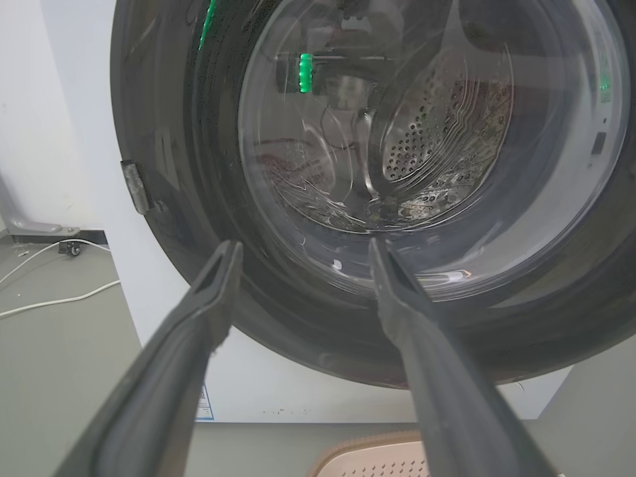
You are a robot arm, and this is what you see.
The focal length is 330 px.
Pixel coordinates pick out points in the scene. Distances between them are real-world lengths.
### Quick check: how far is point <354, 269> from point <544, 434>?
18.6 in.

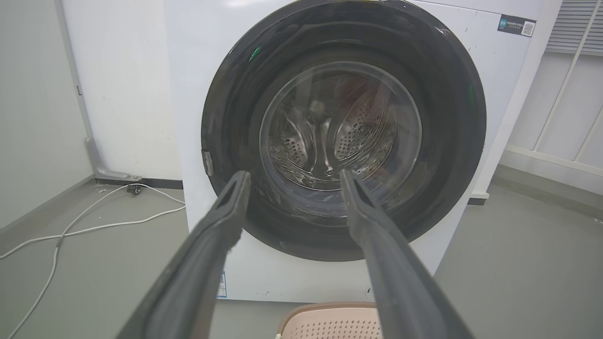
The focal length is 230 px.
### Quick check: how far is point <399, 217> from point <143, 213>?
39.4 in.

